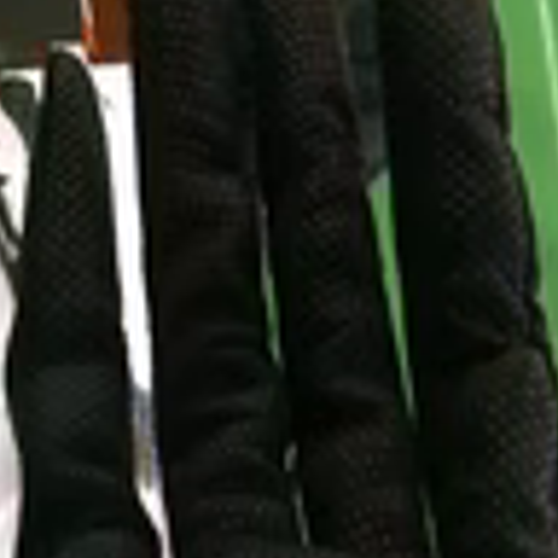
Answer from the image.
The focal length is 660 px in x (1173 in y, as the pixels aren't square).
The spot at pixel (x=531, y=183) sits 137.3 cm from the camera.
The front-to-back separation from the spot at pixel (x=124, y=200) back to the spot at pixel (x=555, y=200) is 94.7 cm.
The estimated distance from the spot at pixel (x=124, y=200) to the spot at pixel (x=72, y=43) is 6.5 cm.
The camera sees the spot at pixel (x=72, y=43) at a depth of 38.6 cm.
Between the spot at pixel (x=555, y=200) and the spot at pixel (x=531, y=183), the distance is 5.4 cm.
